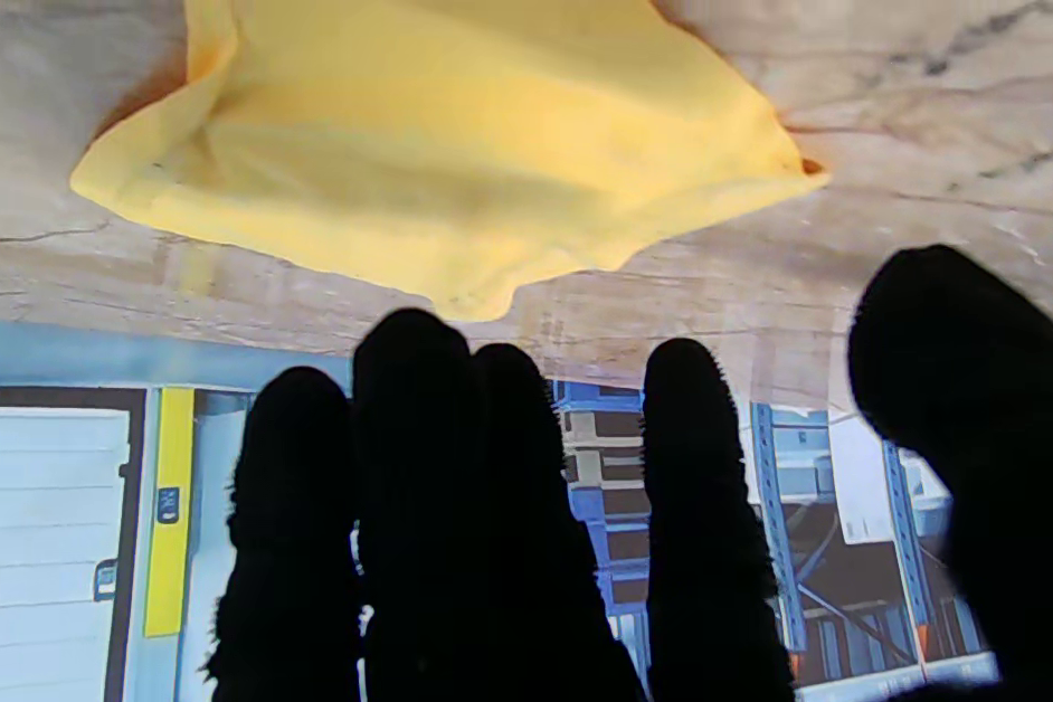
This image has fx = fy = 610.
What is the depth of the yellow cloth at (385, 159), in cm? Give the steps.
Physical size ≈ 18.2 cm
Opposite edges: (83, 159), (804, 159)
Size in pixels = 804 - 83 = 721 px
Depth = focal length · physical size / size in pixels = 610 · 18.2 / 721 = 15.4 cm
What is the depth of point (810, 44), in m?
0.11
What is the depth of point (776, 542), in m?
0.50
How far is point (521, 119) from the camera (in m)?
0.14
